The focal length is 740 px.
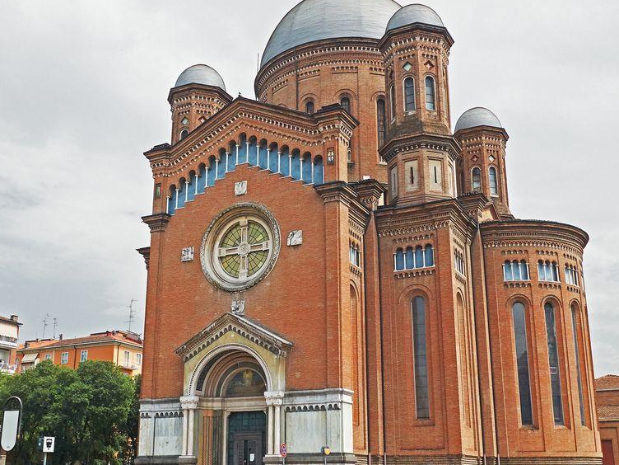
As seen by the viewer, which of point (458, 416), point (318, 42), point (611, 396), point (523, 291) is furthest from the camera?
point (611, 396)

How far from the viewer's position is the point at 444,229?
36961 mm

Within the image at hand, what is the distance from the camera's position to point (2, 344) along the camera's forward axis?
6649cm

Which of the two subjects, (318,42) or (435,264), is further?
(318,42)

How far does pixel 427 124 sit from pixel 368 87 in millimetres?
8246

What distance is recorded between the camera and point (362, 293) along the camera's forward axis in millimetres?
36659

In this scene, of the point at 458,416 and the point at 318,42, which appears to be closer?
the point at 458,416

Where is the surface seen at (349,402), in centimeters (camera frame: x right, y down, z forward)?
(175, 748, 3255)

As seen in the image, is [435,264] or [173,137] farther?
[173,137]

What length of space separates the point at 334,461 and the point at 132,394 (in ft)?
75.2

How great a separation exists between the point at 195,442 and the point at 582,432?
19837 millimetres

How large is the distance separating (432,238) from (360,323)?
18.4ft

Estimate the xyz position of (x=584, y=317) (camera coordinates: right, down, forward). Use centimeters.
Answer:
(1540, 479, 4205)

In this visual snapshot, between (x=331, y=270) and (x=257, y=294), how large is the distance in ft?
13.9

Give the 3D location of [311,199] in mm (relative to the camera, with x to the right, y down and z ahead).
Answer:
(94, -1601, 35760)

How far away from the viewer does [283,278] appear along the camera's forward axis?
3534cm

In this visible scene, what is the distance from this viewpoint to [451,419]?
34.3 m

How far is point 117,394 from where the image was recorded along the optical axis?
4896 centimetres

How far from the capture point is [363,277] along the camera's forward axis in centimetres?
3706

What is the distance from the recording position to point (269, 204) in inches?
1452

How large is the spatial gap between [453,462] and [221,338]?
39.9ft

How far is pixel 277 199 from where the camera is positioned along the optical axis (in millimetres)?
36741

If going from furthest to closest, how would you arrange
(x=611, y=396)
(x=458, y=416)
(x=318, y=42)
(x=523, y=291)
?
1. (x=611, y=396)
2. (x=318, y=42)
3. (x=523, y=291)
4. (x=458, y=416)
